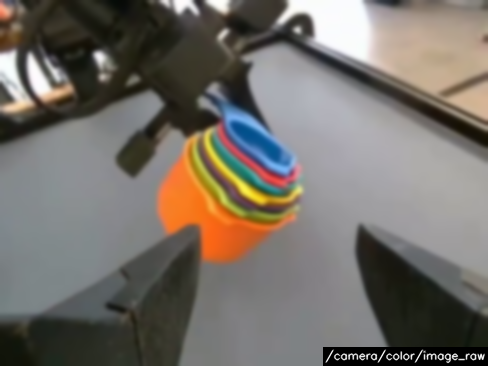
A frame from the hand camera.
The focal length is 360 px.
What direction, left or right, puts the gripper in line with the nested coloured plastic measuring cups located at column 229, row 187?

left

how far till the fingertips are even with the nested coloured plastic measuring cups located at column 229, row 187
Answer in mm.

83

